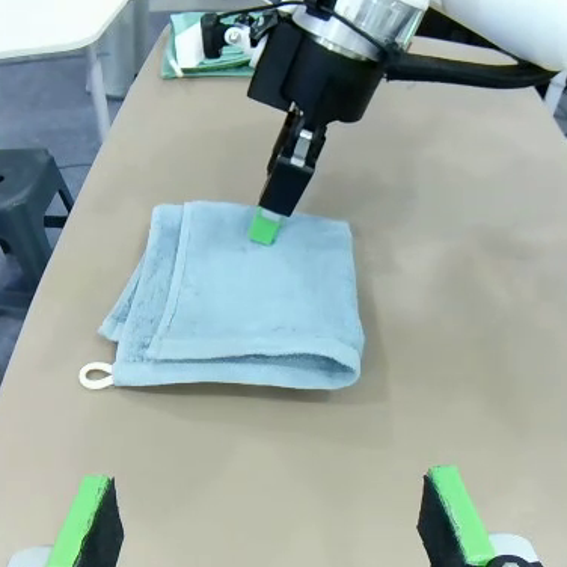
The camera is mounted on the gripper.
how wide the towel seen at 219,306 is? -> About 0.195 m.
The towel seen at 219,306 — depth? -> About 0.444 m.
